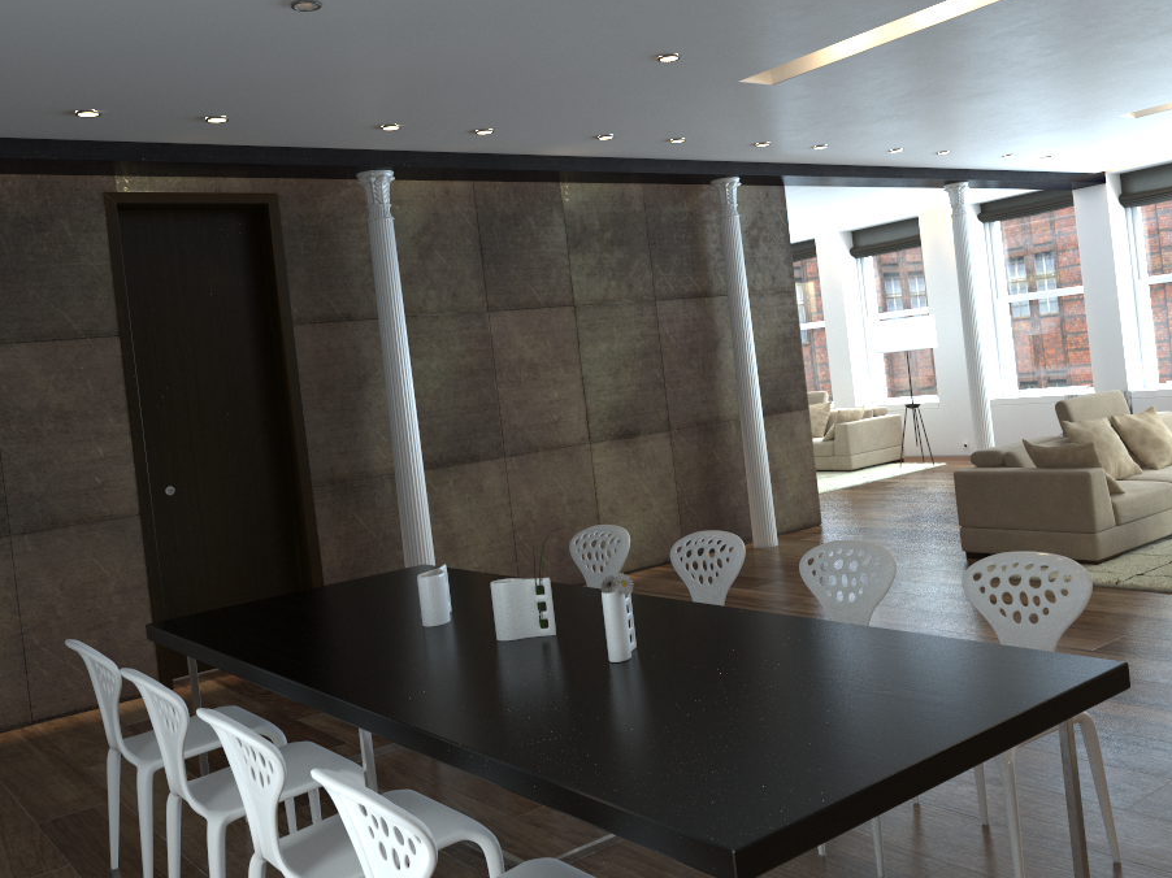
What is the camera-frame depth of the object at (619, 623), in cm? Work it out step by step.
Edge pixels: (616, 573), (621, 662)
Actual span parallel to the image plane: about 24.1 cm
Span in the image = sqrt((621 - 616)^2 + (662 - 573)^2) = 89 px
Focal length: about 1150 px
Distance = focal length * actual span / span in the image = 1150 * 24.1 / 89 = 311.4 cm
